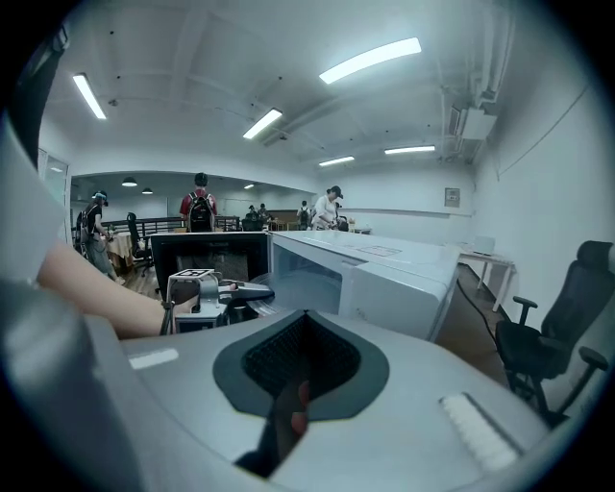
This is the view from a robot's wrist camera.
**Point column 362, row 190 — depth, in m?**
Approx. 5.189 meters

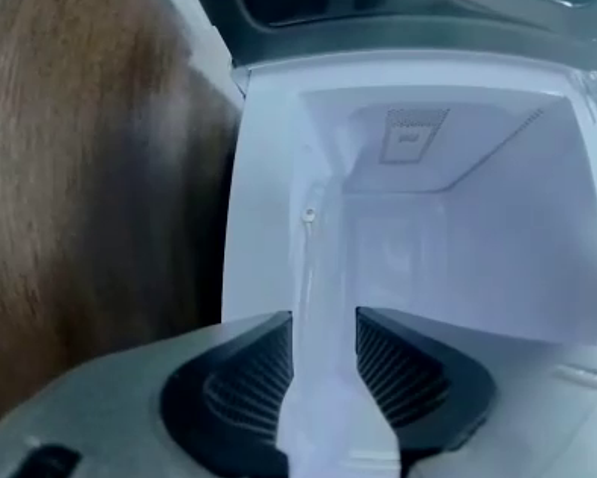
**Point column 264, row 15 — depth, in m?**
Approx. 0.077 meters

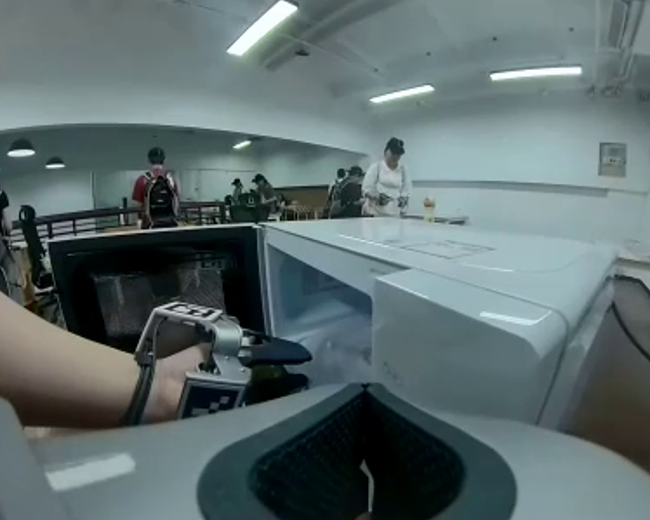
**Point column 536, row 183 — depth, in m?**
Approx. 3.735 meters

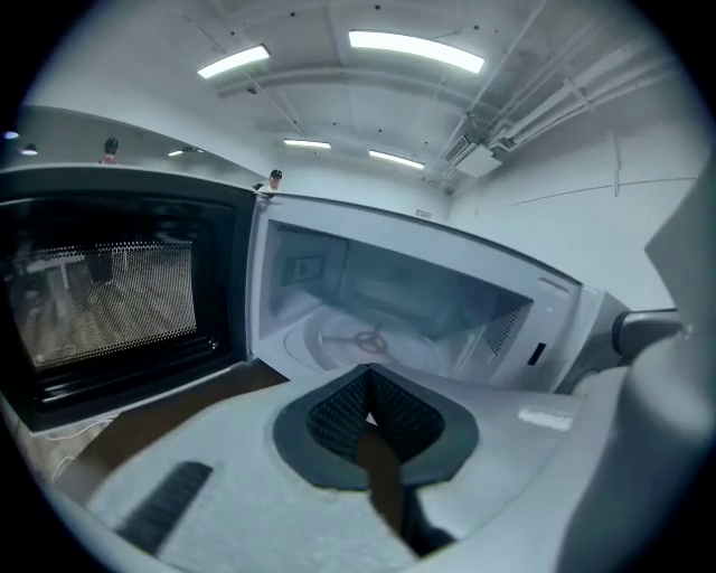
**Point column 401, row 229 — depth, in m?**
Approx. 0.130 meters

